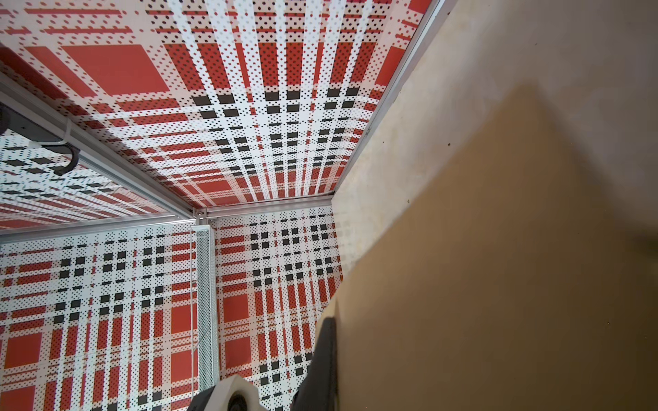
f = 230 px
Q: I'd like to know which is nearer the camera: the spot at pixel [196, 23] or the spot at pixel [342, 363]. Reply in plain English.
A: Out of the spot at pixel [196, 23] and the spot at pixel [342, 363], closest to the camera is the spot at pixel [342, 363].
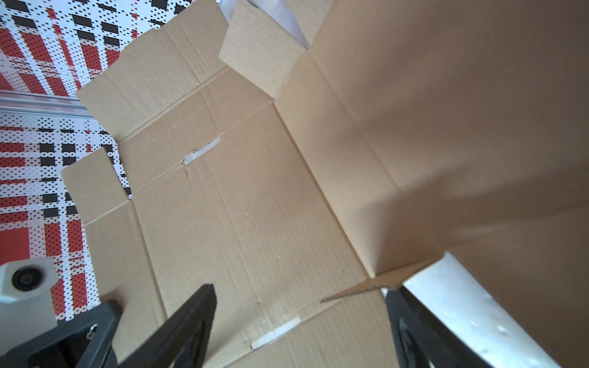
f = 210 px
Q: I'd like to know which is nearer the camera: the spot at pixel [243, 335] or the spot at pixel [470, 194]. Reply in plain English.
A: Out of the spot at pixel [243, 335] and the spot at pixel [470, 194], closest to the camera is the spot at pixel [470, 194].
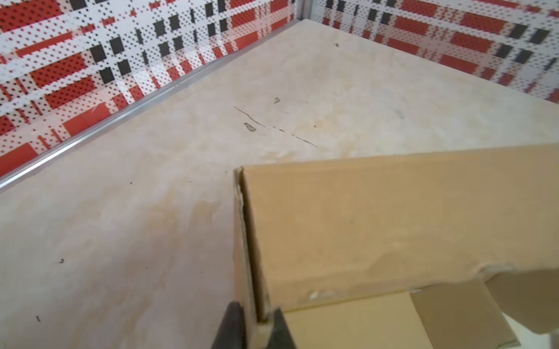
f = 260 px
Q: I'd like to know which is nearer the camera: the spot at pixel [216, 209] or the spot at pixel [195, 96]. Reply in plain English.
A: Out of the spot at pixel [216, 209] and the spot at pixel [195, 96], closest to the camera is the spot at pixel [216, 209].
